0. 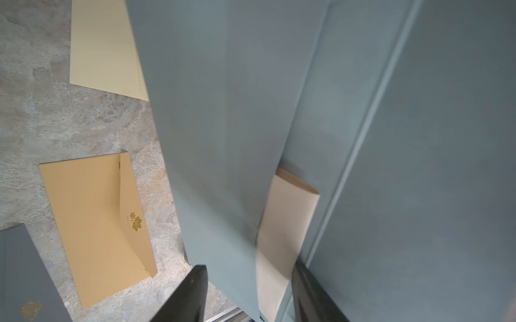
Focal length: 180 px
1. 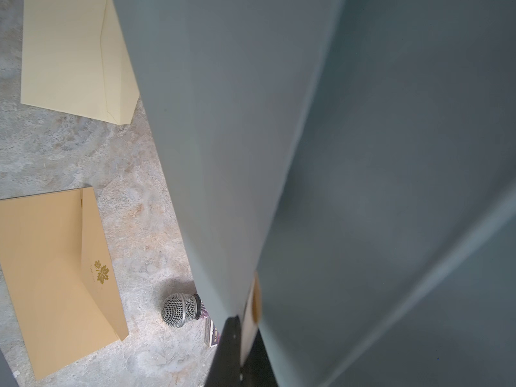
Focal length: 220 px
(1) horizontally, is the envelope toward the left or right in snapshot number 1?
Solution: left
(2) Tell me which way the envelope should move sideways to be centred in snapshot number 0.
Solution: right
